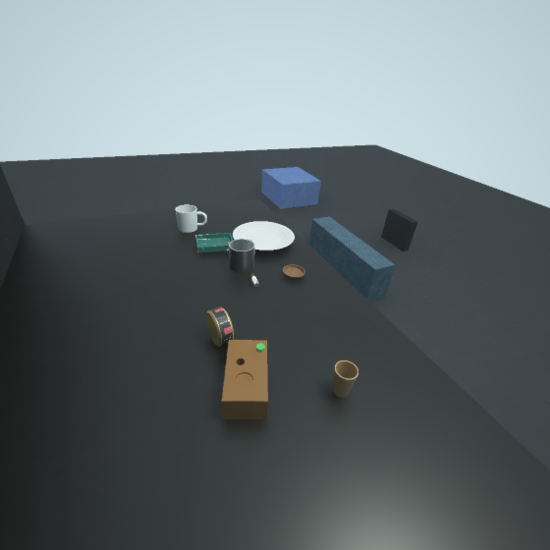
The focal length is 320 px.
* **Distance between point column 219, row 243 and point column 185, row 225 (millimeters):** 154 millimetres
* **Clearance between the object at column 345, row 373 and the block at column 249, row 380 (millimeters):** 130 millimetres
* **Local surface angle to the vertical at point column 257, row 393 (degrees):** 90 deg
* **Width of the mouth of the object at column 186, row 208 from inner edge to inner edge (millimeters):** 72 millimetres
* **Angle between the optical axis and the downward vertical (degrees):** 56 deg
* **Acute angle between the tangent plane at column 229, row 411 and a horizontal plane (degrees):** 90 deg
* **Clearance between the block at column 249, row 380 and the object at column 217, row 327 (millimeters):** 15 millimetres
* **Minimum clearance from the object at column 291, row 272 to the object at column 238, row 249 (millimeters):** 92 millimetres
